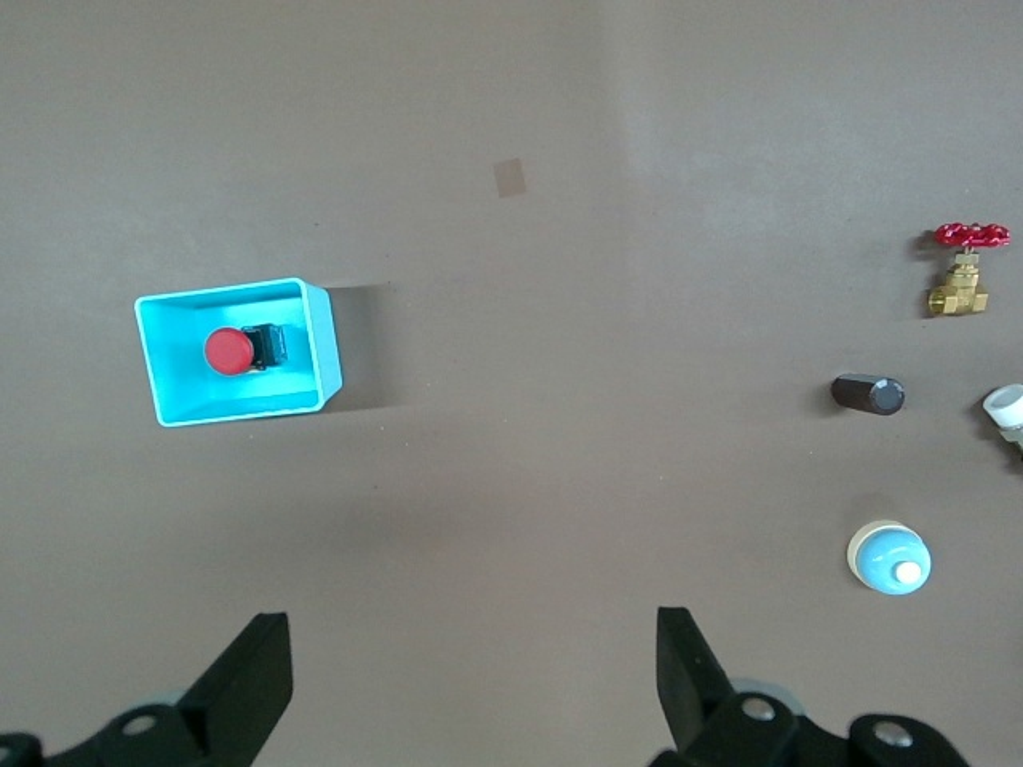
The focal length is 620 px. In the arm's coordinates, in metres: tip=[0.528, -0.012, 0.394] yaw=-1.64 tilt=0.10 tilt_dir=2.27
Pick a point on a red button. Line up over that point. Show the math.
Red button: at (229, 347)
Where the gripper would land: (538, 388)
Error right in the picture ≈ -0.245 m
Error up in the picture ≈ 0.047 m
Picture right, in the arm's axes = (cos(yaw), sin(yaw)) = (cos(-1.64), sin(-1.64)) = (-0.069, -0.998)
Picture up, in the arm's axes = (-sin(yaw), cos(yaw)) = (0.998, -0.069)
Move = error right × picture right + error up × picture up = -0.245 × (-0.069, -0.998) + 0.047 × (0.998, -0.069) = (0.064, 0.241) m
Goal = tip + move = (0.528, -0.012) + (0.064, 0.241) = (0.592, 0.229) m
Distance to move = √(0.064² + 0.241²) = 0.249 m
Lined up before the move (within 0.02 m)? 0.249 ≥ 0.02, so no
